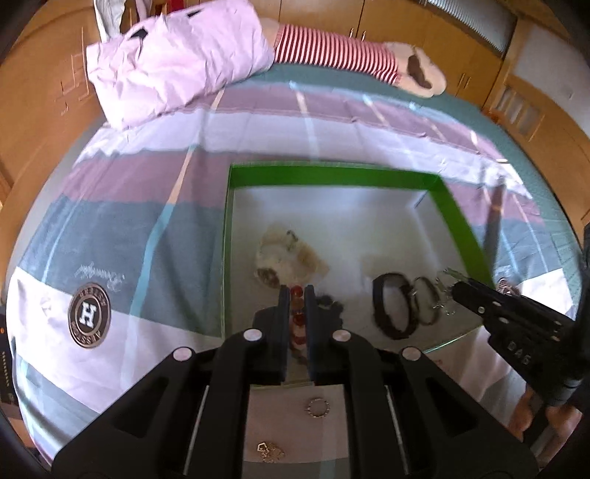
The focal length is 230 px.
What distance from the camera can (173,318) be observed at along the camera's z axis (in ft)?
0.64

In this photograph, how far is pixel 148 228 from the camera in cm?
24.8

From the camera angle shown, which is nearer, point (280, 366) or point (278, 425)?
point (280, 366)

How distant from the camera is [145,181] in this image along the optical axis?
0.29m

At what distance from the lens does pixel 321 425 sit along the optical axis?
6.12 inches

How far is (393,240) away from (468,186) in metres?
0.30

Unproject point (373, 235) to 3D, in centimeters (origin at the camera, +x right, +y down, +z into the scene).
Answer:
(10.1, 0.2, 28.0)

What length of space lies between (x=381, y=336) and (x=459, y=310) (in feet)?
0.40

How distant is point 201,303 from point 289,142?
29.8cm

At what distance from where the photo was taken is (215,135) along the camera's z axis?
1.207 feet

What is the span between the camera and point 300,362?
18.3 centimetres

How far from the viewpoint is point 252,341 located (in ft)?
0.24

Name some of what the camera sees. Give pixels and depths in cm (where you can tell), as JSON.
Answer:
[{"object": "green-rimmed box", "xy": [332, 176], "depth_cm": 25.1}, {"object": "pink pillow", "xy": [173, 63], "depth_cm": 35.3}, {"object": "small ring", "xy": [317, 408]}, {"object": "striped plush toy", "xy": [354, 55], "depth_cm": 67.9}, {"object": "gold pendant", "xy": [269, 451]}]

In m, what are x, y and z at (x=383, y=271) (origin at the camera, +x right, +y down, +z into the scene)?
(0.105, 0.043, 0.254)

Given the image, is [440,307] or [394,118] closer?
[440,307]

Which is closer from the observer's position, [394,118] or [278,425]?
[278,425]

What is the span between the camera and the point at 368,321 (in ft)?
0.72

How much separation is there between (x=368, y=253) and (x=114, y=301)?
30.9 centimetres
